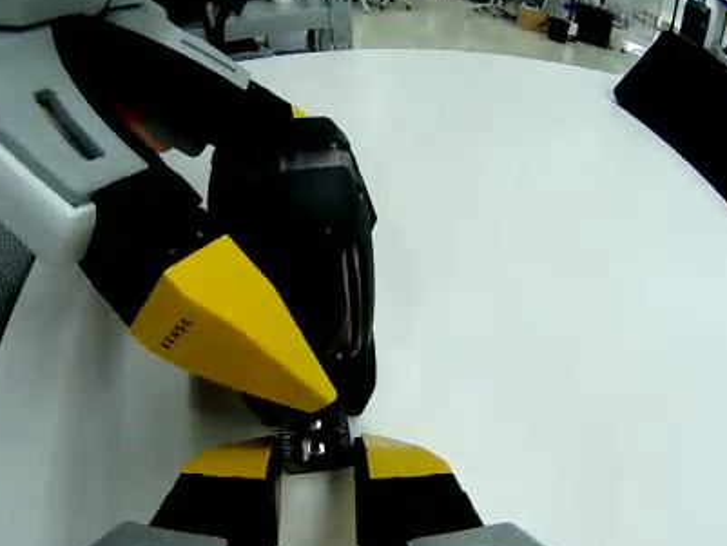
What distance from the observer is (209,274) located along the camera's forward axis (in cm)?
7.5

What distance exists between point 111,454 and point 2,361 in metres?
0.09

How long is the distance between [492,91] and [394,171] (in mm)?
187

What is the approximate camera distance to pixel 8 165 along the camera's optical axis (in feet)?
0.17

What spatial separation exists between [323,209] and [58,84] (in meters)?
0.08

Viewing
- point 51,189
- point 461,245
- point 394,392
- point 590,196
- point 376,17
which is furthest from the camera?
point 376,17

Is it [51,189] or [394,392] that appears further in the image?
[394,392]

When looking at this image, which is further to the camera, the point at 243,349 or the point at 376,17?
the point at 376,17

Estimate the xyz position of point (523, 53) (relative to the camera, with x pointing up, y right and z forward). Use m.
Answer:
(1.780, 1.401, 2.641)

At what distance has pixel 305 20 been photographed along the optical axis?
731 millimetres

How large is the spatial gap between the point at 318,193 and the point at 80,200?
0.06m

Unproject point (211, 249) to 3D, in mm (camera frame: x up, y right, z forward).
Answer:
(5, -33, 78)

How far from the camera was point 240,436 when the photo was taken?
0.412 ft

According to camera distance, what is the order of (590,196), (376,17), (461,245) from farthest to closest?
1. (376,17)
2. (590,196)
3. (461,245)

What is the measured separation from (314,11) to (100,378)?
2.852 ft

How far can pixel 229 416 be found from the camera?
0.427 ft

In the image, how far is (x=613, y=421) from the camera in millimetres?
131

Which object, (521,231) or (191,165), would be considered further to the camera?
(191,165)

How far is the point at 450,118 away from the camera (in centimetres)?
28.5

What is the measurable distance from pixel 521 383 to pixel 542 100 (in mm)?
310

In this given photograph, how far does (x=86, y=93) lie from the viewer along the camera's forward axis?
0.235 feet

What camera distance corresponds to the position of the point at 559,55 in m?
2.78

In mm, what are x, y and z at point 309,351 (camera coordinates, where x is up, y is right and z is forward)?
(-18, -12, 89)
